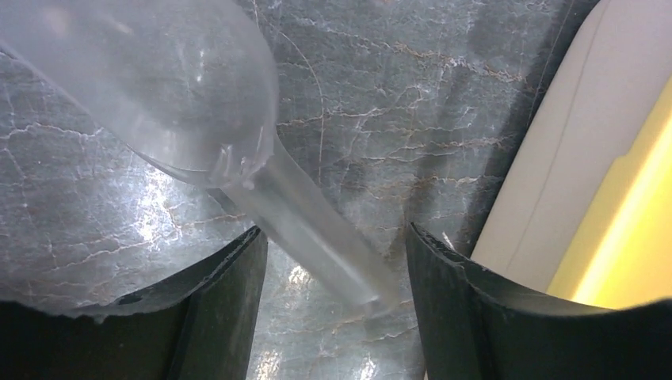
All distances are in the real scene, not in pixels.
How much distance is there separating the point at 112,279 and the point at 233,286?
0.092m

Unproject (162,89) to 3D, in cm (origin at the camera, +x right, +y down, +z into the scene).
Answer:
(-7.2, -4.1, 13.7)

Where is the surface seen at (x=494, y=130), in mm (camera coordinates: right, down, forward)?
(86, -34, 191)

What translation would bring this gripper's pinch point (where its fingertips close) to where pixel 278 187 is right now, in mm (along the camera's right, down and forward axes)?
(-27, -20, 9)

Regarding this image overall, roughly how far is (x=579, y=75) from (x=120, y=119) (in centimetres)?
20.6

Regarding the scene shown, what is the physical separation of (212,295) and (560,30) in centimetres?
21.2

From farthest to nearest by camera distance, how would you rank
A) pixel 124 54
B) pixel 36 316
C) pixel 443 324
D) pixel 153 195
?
1. pixel 153 195
2. pixel 124 54
3. pixel 443 324
4. pixel 36 316

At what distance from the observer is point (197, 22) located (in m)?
0.133

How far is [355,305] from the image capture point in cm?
20.1

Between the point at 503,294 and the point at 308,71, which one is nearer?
the point at 503,294

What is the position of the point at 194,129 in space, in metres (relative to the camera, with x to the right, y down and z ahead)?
(-0.062, -0.026, 0.144)

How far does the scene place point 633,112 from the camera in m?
0.128

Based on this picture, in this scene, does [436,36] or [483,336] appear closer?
[483,336]

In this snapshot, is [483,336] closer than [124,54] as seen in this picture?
Yes

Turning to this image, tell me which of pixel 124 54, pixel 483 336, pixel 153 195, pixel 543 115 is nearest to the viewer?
pixel 483 336

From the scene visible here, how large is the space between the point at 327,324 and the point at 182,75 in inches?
5.89

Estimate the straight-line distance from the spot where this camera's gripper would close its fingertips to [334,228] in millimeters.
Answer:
28

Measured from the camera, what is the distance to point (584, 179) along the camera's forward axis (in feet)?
0.457

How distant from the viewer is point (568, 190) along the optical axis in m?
0.146

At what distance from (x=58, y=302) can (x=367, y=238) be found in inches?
5.82

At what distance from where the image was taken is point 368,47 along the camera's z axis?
0.157 meters

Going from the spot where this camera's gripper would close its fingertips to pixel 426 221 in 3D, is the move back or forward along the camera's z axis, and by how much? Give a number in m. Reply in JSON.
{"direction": "forward", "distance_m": 0.047}

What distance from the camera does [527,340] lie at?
0.183 ft

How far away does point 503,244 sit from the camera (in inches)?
6.99

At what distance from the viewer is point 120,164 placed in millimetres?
142

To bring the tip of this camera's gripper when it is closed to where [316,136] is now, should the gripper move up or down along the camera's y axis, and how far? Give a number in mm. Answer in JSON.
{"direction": "up", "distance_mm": 44}

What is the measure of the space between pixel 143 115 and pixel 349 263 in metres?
0.118
